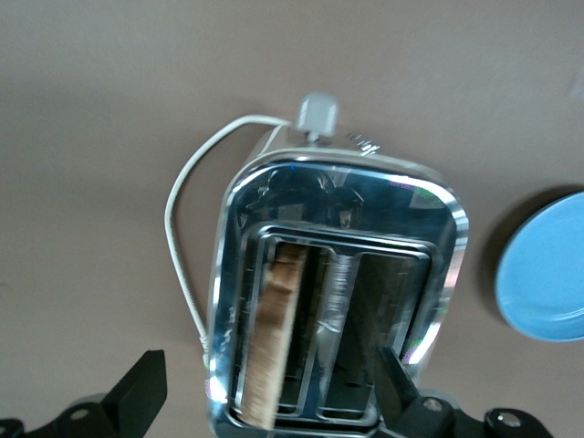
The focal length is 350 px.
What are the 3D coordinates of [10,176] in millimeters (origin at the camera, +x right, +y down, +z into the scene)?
(-306, -50, 376)

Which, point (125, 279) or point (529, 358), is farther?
point (529, 358)

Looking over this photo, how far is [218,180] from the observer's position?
38.4 centimetres

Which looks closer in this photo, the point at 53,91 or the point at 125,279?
the point at 53,91

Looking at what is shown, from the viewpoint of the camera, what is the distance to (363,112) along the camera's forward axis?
365 millimetres

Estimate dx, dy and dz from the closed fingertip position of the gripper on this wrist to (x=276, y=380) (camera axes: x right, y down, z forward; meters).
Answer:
(0.000, 0.025, 0.030)

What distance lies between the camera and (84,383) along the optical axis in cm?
47.8

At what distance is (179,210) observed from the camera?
395 mm

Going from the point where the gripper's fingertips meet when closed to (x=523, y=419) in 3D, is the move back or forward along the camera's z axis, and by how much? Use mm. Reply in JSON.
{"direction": "back", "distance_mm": 70}

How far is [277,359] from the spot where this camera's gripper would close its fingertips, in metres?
0.031

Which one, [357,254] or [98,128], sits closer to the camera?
[357,254]

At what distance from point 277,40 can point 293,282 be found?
0.803 feet

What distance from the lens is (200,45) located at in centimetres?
33.9

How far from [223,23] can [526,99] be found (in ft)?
1.040

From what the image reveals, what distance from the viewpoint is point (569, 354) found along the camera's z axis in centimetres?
48.1

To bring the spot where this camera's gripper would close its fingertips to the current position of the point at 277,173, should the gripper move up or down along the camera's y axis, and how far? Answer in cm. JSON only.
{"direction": "up", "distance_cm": 9.0}

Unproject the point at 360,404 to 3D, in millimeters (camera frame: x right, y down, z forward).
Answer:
(51, 141, 273)

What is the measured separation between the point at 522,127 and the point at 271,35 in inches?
10.98

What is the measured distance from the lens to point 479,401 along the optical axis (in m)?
0.507

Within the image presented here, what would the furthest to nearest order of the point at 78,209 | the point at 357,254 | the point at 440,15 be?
1. the point at 78,209
2. the point at 440,15
3. the point at 357,254

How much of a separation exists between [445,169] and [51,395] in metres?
0.592

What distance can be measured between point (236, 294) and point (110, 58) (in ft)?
0.900

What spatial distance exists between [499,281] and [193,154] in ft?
1.254

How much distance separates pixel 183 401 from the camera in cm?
49.4

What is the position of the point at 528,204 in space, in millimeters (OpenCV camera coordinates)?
(270, -21, 404)

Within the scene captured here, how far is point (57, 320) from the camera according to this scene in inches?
17.40

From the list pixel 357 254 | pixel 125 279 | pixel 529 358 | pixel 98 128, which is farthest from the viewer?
pixel 529 358
